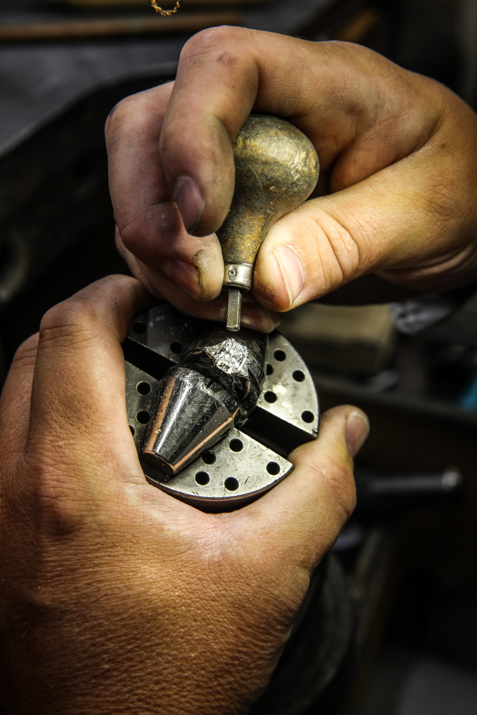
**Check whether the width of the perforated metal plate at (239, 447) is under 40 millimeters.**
No.

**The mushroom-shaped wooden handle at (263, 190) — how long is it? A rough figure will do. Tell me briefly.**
It measures roughly 51 millimeters.

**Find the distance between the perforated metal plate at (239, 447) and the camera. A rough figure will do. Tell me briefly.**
Maybe 244 millimeters.

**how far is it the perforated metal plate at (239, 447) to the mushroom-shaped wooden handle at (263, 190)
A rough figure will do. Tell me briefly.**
About 86 millimeters apart.

